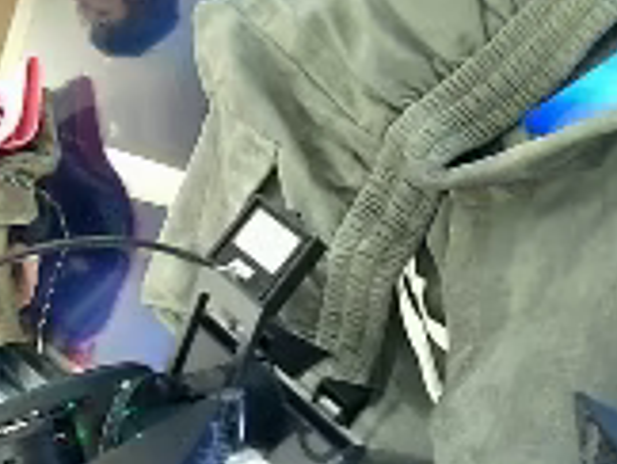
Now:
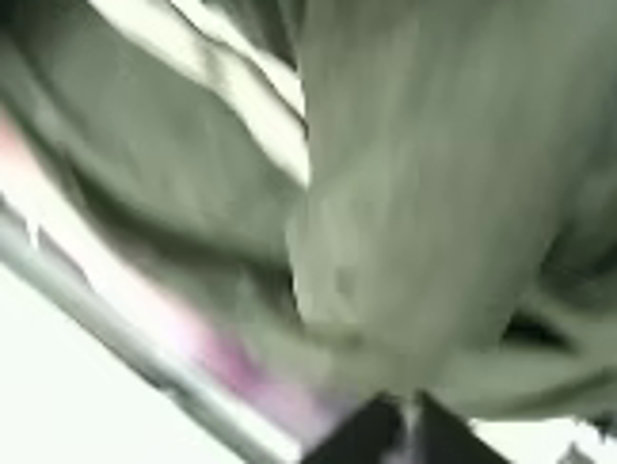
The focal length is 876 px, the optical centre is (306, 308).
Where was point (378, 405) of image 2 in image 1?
on the gripper
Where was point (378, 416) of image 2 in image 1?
on the gripper
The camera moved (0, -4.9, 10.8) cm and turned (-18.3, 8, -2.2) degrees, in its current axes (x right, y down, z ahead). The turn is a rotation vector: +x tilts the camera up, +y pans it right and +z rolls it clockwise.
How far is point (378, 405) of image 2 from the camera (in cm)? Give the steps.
Same point in image 1: it moves with the camera, so can't triangulate
Depth by eye: about 16.0 cm
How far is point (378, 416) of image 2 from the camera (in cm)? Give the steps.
Same point in image 1: it moves with the camera, so can't triangulate
Depth by eye: about 15.4 cm
